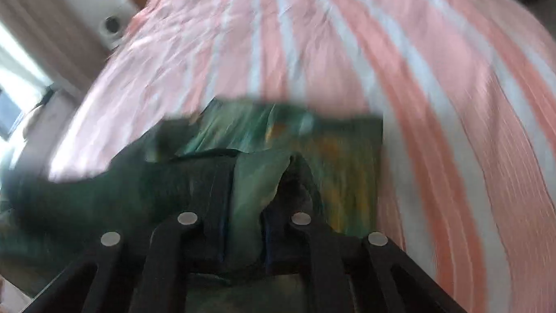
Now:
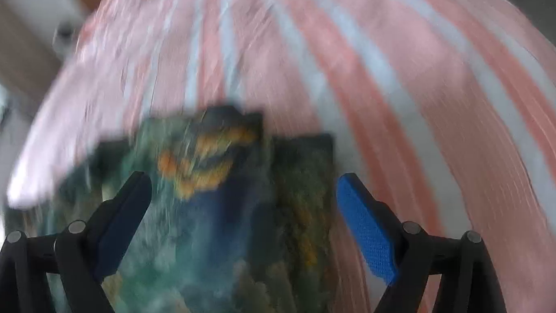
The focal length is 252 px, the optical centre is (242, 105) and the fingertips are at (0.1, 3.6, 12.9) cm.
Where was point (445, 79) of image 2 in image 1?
[475, 83]
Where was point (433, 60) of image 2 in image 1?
[466, 66]
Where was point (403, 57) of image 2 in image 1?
[442, 62]
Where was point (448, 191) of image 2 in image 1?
[474, 177]
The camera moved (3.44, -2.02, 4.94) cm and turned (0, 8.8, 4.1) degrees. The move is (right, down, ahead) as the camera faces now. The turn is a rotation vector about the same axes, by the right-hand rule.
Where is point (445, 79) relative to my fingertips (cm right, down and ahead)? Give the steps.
Same point in image 1: (475, 83)
Lens distortion: too large to triangulate
Depth ≈ 21.0 cm
Right of the camera ≈ 22.4 cm
Down from the camera ≈ -2.9 cm
Offset = (right, down, depth) - fingertips = (22.4, -2.9, 21.0) - (0.1, 3.6, 12.9) = (22.3, -6.5, 8.1) cm
Between the fingers? no
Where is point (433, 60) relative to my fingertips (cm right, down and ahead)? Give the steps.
Same point in image 1: (466, 66)
Lens distortion: too large to triangulate
Depth ≈ 22.9 cm
Right of the camera ≈ 22.5 cm
Down from the camera ≈ -5.3 cm
Offset = (right, down, depth) - fingertips = (22.5, -5.3, 22.9) - (0.1, 3.6, 12.9) = (22.4, -8.9, 10.0) cm
Between the fingers? no
